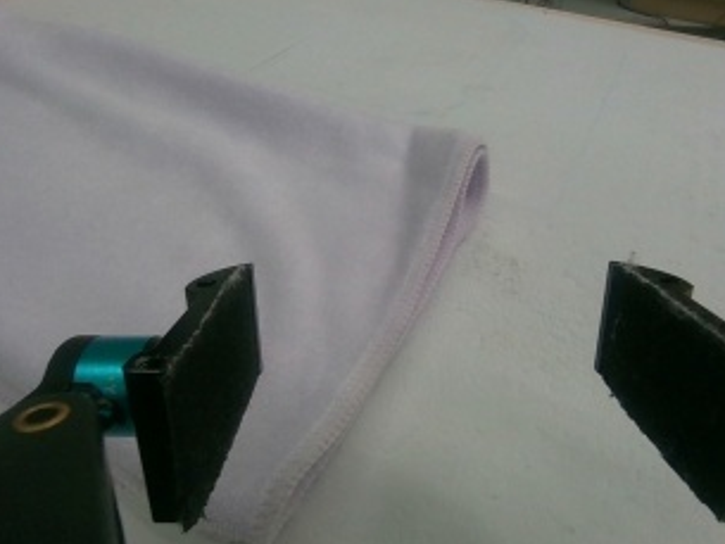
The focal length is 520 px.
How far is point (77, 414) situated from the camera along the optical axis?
62mm

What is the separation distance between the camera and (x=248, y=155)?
10.33 inches

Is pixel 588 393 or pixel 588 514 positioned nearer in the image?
pixel 588 514

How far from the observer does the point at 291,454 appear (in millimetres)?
148

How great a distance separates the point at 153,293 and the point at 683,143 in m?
0.270

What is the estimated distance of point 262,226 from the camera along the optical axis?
223 mm

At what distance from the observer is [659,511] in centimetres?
13.7

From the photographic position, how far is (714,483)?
0.071 meters

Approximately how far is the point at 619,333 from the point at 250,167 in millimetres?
200

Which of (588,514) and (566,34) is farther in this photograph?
(566,34)

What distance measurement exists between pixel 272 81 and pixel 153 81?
70 mm

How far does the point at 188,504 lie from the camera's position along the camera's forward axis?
0.239 ft

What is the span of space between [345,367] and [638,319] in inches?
4.00

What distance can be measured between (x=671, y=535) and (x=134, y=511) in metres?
0.137

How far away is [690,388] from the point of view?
0.076 m

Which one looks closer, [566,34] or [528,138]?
[528,138]

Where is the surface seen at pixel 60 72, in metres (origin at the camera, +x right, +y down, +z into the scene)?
(-0.189, -0.125, 0.328)

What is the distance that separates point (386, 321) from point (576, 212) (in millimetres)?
106

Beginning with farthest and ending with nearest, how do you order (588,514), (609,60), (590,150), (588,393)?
(609,60) → (590,150) → (588,393) → (588,514)

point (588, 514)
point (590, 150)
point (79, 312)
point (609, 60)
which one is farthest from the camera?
point (609, 60)

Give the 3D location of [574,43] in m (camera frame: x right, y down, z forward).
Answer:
(0.149, -0.161, 0.359)

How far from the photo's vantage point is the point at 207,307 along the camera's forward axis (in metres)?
0.085

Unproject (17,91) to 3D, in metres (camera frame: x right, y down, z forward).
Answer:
(-0.206, -0.108, 0.314)
